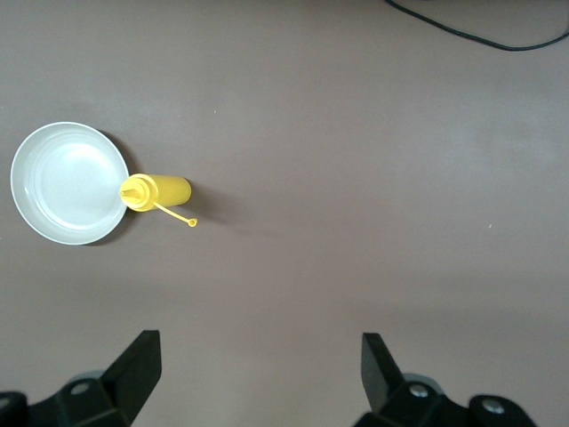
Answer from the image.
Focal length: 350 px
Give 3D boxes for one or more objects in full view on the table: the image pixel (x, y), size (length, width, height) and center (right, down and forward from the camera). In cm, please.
yellow squeeze bottle: [141, 192]; [8.4, 4.5, 15.3]; [-16.5, -1.5, 49.5] cm

